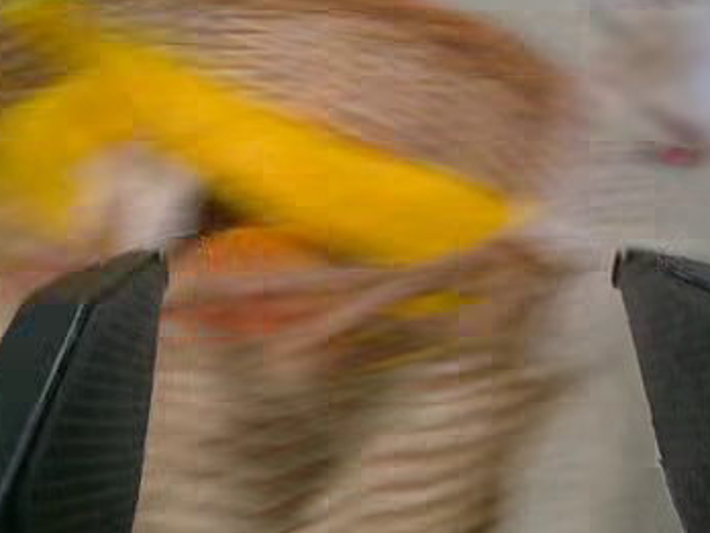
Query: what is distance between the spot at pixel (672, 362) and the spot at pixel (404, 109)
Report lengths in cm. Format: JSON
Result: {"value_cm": 21.0}
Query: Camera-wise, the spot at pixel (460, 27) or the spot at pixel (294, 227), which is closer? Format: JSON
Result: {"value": "spot at pixel (294, 227)"}
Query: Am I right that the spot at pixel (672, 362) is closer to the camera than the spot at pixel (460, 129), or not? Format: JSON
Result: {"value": true}
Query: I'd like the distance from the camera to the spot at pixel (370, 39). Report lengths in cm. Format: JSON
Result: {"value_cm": 29.6}
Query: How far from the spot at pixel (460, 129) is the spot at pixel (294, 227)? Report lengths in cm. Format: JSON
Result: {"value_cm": 8.1}
